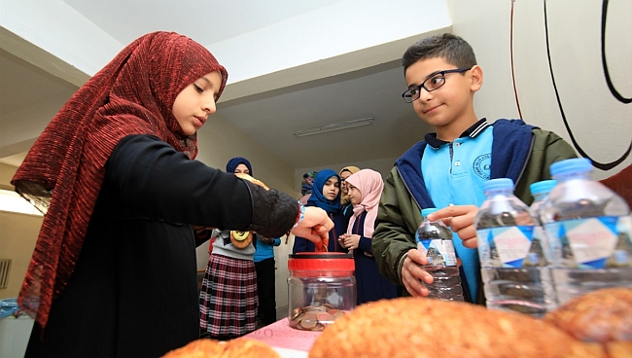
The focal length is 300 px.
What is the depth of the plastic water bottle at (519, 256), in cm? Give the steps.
Edges: (500, 178), (522, 313)
True span ≈ 16.3 cm
Span in pixels = √((522 - 500)² + (313 - 178)²) = 137 px
Depth = focal length × true span / span in pixels = 300 × 16.3 / 137 = 35.7 cm
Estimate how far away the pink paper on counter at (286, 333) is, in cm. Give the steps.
Edges: (245, 336), (320, 332)
True span ≈ 12.5 cm
Span in pixels = √((320 - 245)² + (336 - 332)²) = 75 px
Depth = focal length × true span / span in pixels = 300 × 12.5 / 75 = 50.0 cm
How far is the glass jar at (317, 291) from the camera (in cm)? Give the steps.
Edges: (319, 251), (319, 331)
True span ≈ 17.3 cm
Span in pixels = 331 - 251 = 80 px
Depth = focal length × true span / span in pixels = 300 × 17.3 / 80 = 64.9 cm
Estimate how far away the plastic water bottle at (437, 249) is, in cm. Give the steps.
Edges: (428, 208), (446, 300)
True span ≈ 18.0 cm
Span in pixels = √((446 - 428)² + (300 - 208)²) = 94 px
Depth = focal length × true span / span in pixels = 300 × 18.0 / 94 = 57.4 cm
